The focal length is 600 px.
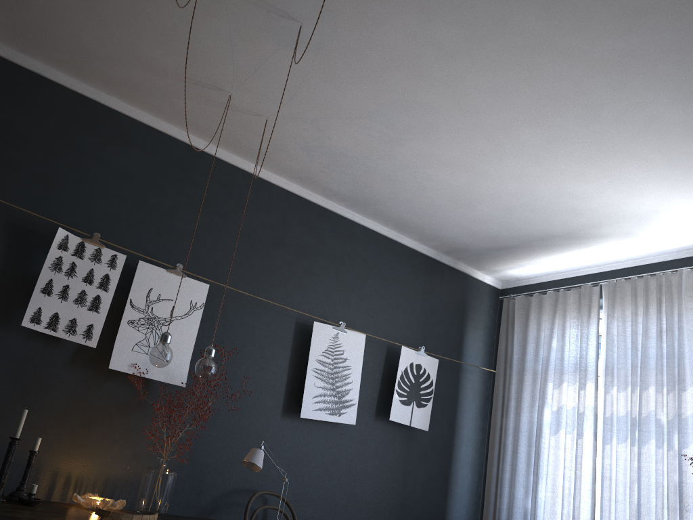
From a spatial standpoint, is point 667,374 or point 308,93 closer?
point 308,93

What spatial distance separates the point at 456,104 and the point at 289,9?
3.26 ft

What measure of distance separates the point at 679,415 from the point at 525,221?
1586 millimetres

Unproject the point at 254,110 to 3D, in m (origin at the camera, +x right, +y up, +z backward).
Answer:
(-0.54, 0.93, -3.53)

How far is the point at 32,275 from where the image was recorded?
3.25 meters

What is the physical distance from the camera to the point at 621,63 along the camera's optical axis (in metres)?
2.66

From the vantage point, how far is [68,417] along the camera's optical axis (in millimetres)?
3244

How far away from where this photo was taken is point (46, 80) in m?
3.46

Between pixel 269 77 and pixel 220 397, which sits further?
pixel 220 397

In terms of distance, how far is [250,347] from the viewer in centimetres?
396

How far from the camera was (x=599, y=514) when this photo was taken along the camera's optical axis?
400 centimetres

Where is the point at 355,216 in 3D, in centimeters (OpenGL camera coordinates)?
(7, 41, -467)

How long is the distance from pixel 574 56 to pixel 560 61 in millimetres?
65

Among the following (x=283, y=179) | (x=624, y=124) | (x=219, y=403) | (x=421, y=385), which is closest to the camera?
(x=624, y=124)

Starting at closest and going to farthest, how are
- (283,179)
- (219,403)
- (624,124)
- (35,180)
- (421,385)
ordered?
1. (624,124)
2. (35,180)
3. (219,403)
4. (283,179)
5. (421,385)

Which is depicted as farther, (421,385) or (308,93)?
(421,385)

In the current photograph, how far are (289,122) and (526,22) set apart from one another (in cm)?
153

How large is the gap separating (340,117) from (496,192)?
121 cm

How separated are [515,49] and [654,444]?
8.92 ft

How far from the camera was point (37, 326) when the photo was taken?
3.14m

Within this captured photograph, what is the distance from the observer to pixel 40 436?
10.3 ft

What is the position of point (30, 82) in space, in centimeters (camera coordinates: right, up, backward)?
(-180, 106, -341)

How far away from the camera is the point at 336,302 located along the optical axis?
4.44 meters
